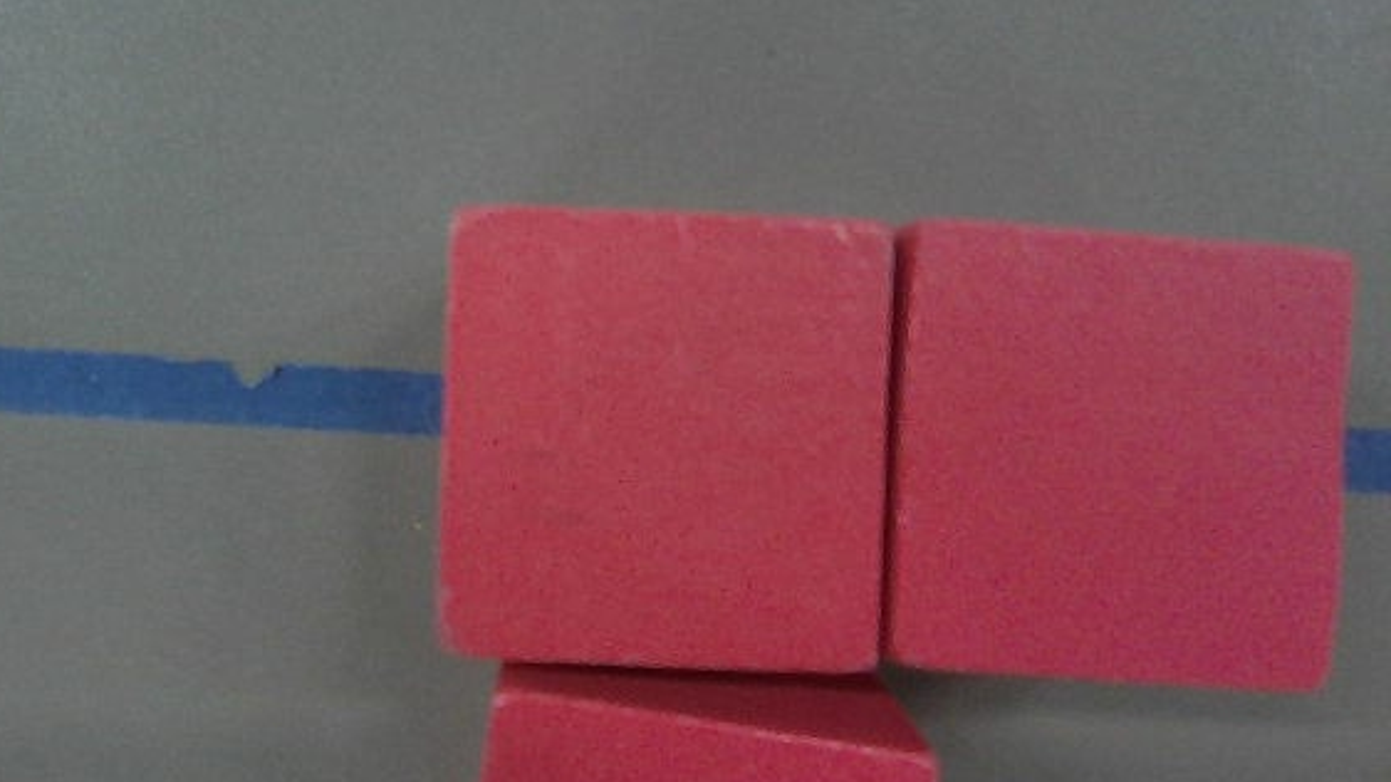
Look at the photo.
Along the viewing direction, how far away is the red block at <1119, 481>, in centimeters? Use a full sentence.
Looking through the camera, the red block at <1119, 481> is about 12.9 cm away.
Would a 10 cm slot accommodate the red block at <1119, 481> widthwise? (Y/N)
Y
